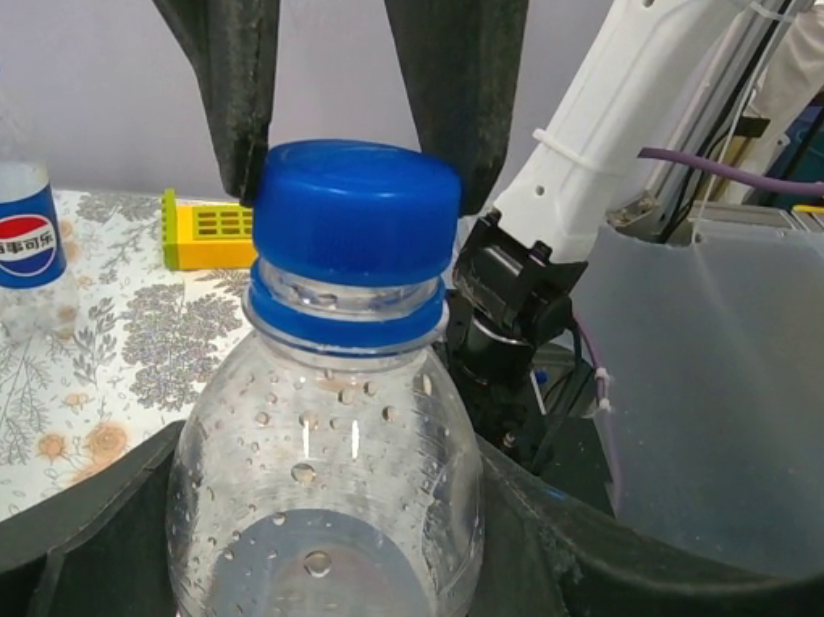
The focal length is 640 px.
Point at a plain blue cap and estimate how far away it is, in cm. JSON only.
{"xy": [348, 212], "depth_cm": 7.9}
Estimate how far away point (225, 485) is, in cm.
9.9
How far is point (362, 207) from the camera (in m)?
0.08
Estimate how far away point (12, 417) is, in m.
0.48
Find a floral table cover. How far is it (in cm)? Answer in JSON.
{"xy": [10, 422], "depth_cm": 47.3}
